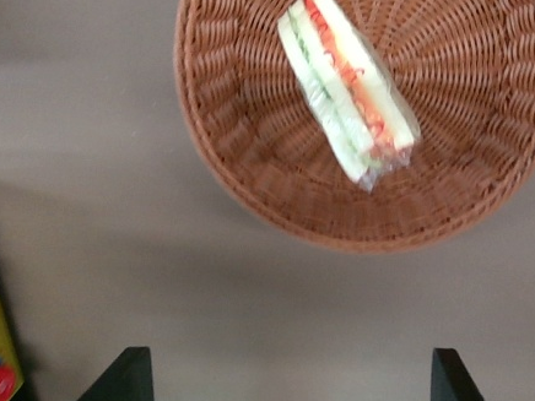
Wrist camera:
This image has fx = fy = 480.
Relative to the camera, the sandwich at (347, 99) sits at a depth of 12.2 in.
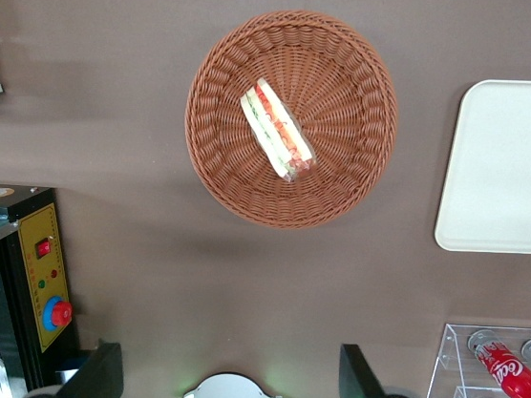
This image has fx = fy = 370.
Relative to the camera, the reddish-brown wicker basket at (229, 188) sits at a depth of 22.3 in.
